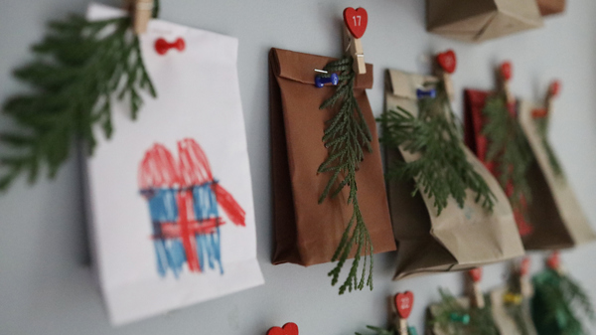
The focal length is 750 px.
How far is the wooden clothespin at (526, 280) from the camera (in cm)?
63.5
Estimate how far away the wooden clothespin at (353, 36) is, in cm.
47.4
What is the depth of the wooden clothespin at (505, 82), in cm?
62.4
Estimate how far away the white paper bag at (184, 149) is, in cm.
39.6
